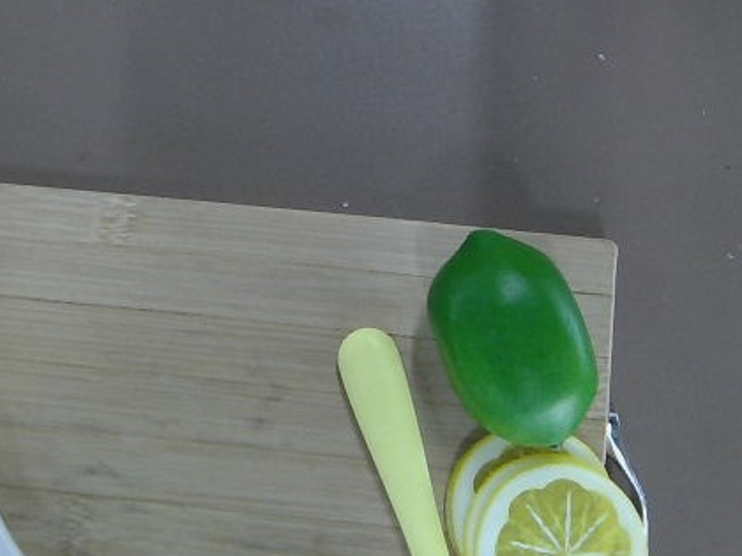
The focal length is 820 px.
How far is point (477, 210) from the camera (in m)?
0.320
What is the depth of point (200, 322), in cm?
30.1
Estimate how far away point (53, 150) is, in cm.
32.6
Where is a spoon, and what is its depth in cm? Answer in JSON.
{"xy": [370, 360], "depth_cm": 29.1}
